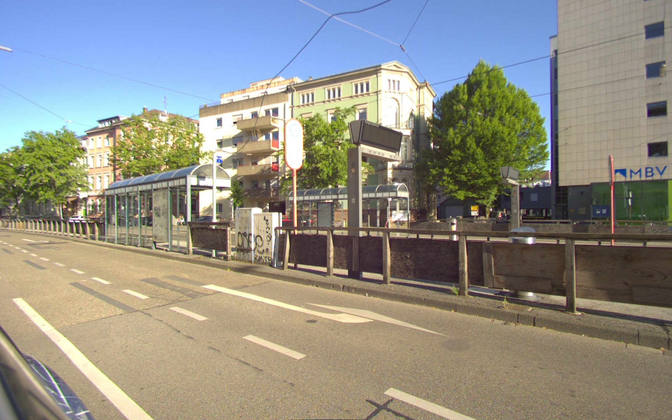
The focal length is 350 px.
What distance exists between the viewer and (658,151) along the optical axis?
3443 centimetres

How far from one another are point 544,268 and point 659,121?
3540 cm

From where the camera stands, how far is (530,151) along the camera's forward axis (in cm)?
3039

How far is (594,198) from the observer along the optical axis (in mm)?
32063

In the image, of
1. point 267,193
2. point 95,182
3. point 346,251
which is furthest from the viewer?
point 95,182

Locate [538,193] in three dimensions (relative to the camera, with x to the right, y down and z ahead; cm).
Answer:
(3795, -275, 6378)

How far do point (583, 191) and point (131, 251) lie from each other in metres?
37.0

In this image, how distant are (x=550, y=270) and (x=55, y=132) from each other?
70286 millimetres

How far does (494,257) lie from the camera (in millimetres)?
5221

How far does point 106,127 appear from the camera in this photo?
5907cm

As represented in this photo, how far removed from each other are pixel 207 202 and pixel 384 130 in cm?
4302

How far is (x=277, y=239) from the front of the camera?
8770mm

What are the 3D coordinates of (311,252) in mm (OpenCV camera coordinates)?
(-429, 950, 7833)

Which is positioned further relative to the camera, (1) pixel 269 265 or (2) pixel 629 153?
(2) pixel 629 153

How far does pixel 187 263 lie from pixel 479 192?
28.3 metres

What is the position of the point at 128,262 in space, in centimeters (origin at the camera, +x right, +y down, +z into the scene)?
(-618, 159, 1068)

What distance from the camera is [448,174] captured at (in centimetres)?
2930

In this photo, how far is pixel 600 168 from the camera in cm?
3169

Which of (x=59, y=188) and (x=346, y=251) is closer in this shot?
(x=346, y=251)

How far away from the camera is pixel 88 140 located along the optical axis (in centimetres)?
6087

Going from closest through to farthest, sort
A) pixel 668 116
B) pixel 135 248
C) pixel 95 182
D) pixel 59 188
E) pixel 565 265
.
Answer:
pixel 565 265
pixel 135 248
pixel 668 116
pixel 59 188
pixel 95 182

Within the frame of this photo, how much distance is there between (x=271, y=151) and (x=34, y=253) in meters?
28.8

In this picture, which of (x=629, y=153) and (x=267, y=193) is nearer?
(x=629, y=153)
